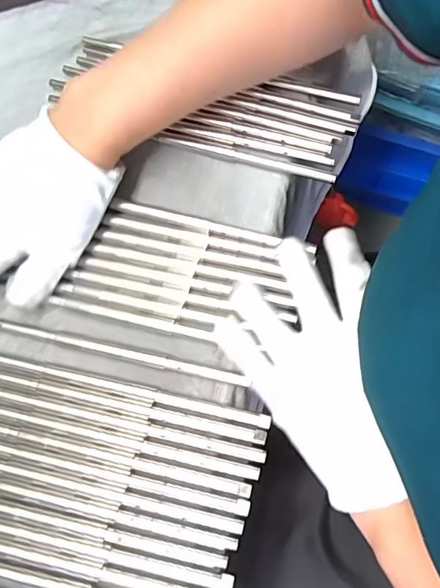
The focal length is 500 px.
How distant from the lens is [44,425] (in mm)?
324

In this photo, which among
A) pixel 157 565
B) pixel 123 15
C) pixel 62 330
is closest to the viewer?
pixel 157 565

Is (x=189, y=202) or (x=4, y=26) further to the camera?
(x=4, y=26)

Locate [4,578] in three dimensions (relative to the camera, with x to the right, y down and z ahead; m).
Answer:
(-0.122, 0.162, 0.311)

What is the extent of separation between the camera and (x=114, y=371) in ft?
1.08

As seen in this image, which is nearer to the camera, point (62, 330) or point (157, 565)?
point (157, 565)

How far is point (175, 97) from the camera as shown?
0.29 meters

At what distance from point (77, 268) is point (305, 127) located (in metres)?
0.18

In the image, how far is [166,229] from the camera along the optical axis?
0.34 m

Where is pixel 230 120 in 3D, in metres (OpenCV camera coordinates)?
(0.008, -0.124, 0.347)

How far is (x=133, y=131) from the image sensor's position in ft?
0.99

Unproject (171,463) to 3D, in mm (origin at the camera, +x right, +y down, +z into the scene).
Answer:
(-28, 101, 311)

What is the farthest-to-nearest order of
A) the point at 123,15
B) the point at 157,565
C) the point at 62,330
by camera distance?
the point at 123,15 → the point at 62,330 → the point at 157,565

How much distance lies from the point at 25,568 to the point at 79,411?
9.0cm

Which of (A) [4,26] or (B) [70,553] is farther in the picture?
(A) [4,26]

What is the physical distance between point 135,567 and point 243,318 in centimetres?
15.5

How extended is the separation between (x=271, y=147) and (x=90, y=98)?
0.12 metres

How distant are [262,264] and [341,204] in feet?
0.74

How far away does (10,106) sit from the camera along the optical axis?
0.37 meters

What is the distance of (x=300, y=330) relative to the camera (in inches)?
11.91

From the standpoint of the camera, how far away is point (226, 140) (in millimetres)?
345

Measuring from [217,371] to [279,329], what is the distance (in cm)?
4.8

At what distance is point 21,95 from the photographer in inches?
14.62
